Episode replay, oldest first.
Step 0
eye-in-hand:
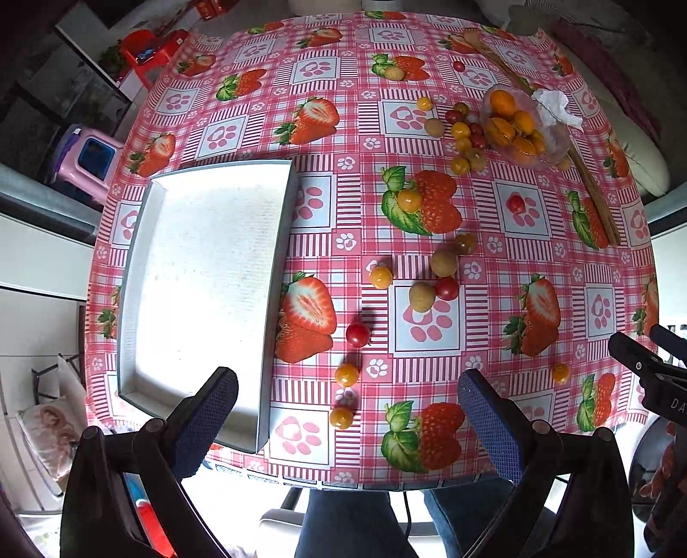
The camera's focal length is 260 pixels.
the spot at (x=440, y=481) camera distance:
21 cm
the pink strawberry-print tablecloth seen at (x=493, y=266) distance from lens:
24 cm
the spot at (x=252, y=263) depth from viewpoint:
26 cm
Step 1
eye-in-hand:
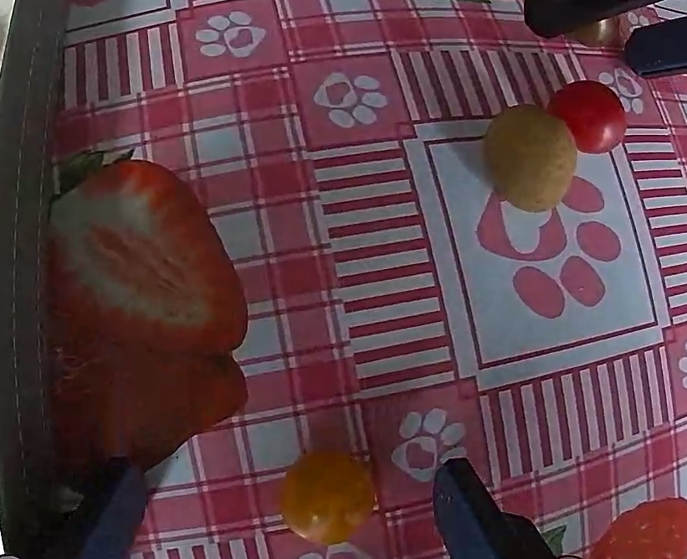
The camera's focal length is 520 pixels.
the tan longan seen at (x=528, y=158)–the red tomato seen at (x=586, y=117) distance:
3 cm
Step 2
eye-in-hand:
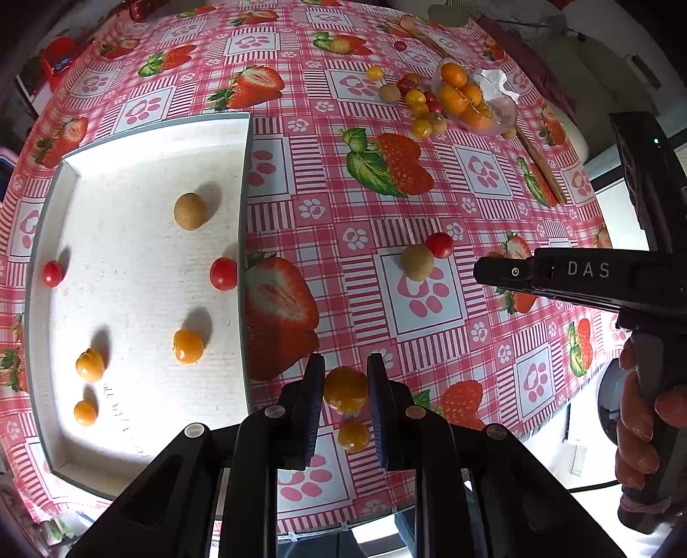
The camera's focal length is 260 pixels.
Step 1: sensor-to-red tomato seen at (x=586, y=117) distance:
13 cm
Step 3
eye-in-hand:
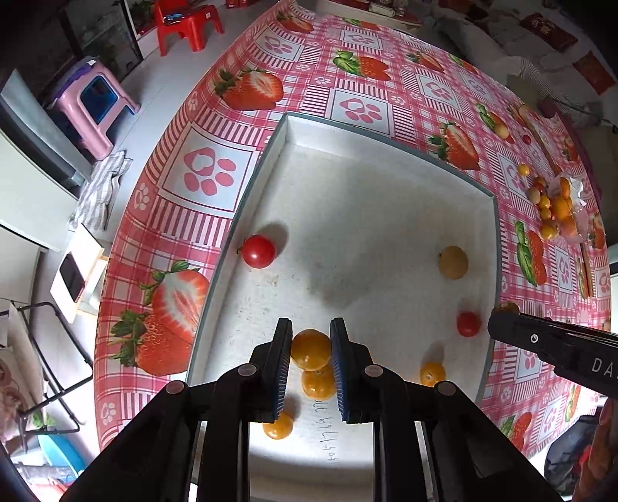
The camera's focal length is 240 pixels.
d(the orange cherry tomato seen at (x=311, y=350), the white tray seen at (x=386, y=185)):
15 cm
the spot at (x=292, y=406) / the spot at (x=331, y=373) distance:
4 cm
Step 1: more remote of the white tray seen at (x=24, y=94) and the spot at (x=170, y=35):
the spot at (x=170, y=35)
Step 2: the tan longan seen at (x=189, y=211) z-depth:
15 cm
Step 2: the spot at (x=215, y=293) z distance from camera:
16 cm
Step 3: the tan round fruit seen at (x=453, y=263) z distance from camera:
16 cm
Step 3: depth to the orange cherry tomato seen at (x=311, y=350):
11 cm
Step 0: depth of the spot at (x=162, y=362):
25 cm
